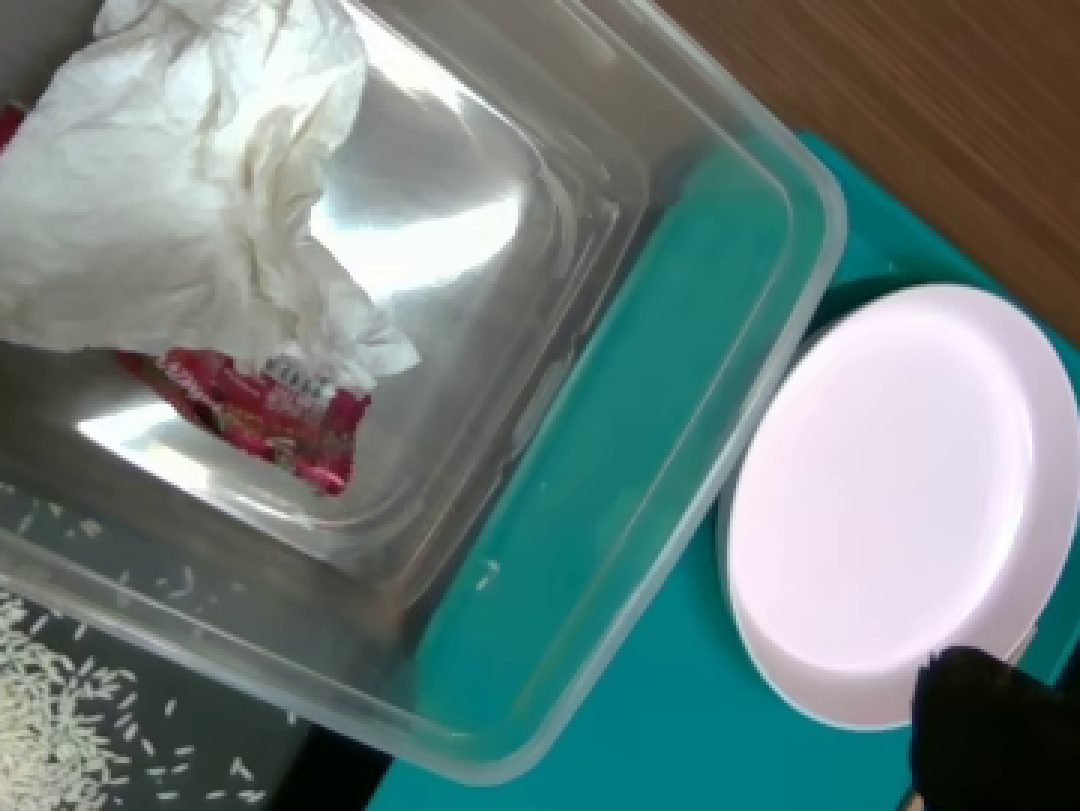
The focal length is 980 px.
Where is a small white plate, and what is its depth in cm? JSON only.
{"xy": [907, 489], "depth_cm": 41.6}
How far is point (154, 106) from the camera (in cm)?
25.2
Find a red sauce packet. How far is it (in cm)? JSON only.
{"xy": [276, 411], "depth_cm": 27.5}
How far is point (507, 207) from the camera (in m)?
0.332
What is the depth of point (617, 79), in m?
0.318
